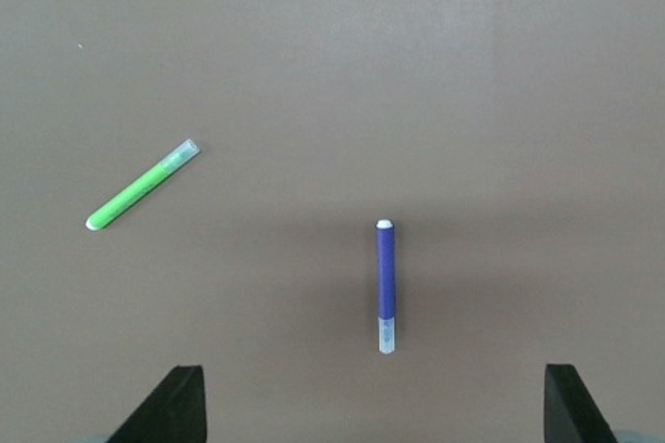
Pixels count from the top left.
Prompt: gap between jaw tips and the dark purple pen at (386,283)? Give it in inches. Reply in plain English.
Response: Distance from the fingertips to the dark purple pen at (386,283): 15.5 inches.

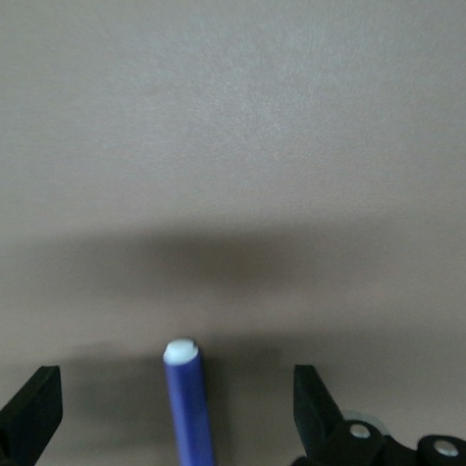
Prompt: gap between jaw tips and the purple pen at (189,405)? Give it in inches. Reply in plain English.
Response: Distance from the fingertips to the purple pen at (189,405): 0.5 inches.

